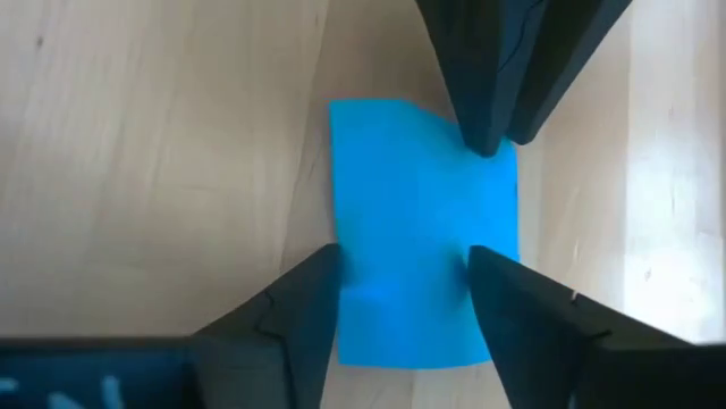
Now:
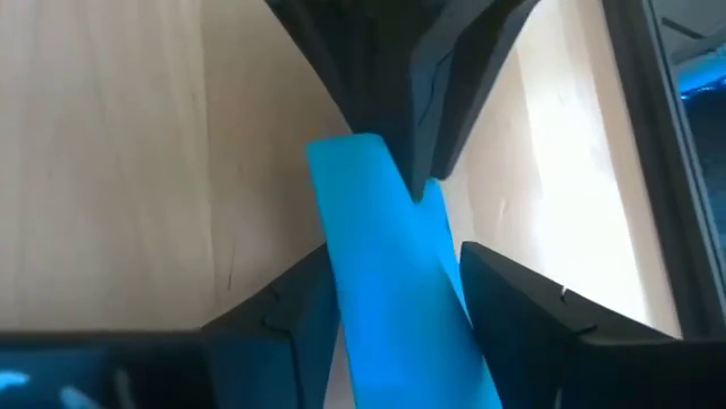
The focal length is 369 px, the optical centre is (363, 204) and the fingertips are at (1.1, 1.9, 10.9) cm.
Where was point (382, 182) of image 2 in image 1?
[427, 146]
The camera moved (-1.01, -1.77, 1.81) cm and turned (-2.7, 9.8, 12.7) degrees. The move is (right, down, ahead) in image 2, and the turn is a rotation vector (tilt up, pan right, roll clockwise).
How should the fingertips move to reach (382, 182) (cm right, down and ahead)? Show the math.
Same point in image 1: (427, 146)
Lens distortion: small
Corrected for the turn = (427, 146) rotated by (2.7, -9.8, -12.7) degrees = (348, 123)
Shift in y = 123 - 182 = -59 px
Pixels from centre = 123 - 204 = -81 px
Depth = (focal length * move down - pixels from centre * move ahead) / shift = (369 * (-1.77) - (-81) * 1.81) / (-59) = (-653.13 - (-146.61)) / (-59) = -506.52 / (-59) = 8.6 cm
Right of the camera = (x - centre x) * depth / focal length = (382 - 363) * 8.6 / 369 = 0.4 cm
Down from the camera = (y - centre y) * depth / focal length = (182 - 204) * 8.6 / 369 = -0.5 cm
From the fingertips = (right, down, depth) - fingertips = (0.4, -0.5, 8.6) - (1.1, 1.9, 10.9) = (-0.7, -2.4, -2.3) cm
Between the fingers? no
